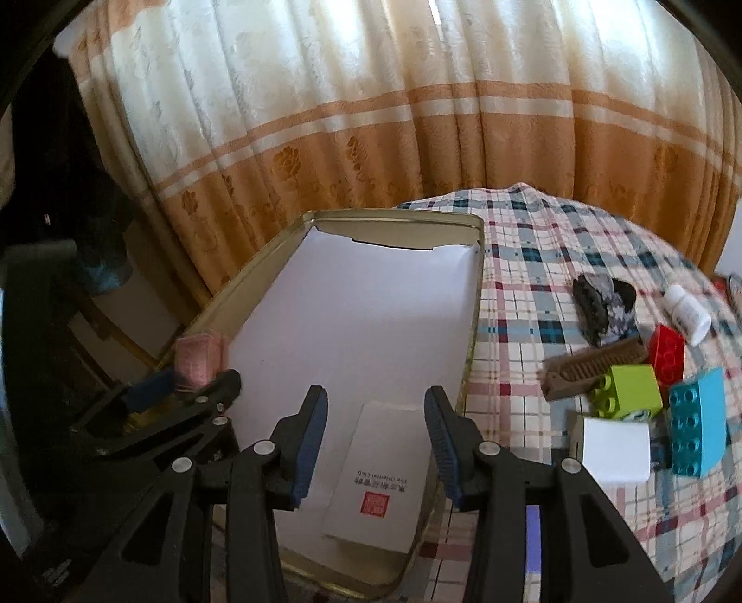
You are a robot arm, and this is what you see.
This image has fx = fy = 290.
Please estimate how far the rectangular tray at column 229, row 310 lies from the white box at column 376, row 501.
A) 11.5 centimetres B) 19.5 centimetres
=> B
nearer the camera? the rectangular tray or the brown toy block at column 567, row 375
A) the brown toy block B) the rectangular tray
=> A
